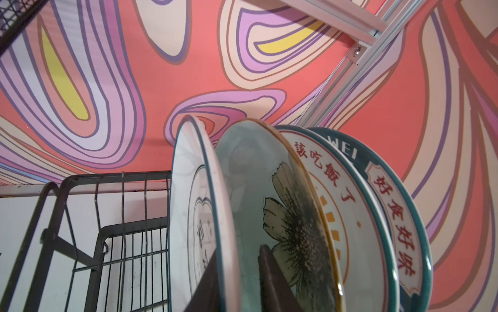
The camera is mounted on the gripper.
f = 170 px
Would the NumPy slice img[:, img.shape[1] // 2:] include the part of the orange-sunburst plate at pixel <337, 202>? -> yes
Which vertical rule-of-thirds line is the dark-rimmed lettered plate at pixel <399, 216> farther from: right or left? -> left
